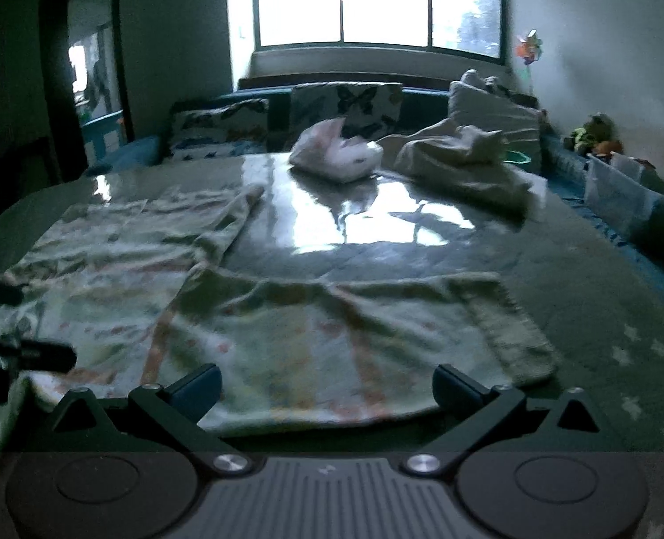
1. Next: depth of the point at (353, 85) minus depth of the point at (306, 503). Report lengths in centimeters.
About 153.2 cm further away.
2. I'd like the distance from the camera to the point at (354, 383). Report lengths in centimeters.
It's 16.5 cm away.
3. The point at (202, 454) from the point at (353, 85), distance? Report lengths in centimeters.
That's roughly 184.3 cm.
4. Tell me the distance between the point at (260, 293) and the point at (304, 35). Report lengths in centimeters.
That's roughly 272.0 cm.
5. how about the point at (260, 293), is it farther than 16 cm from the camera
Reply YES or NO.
YES
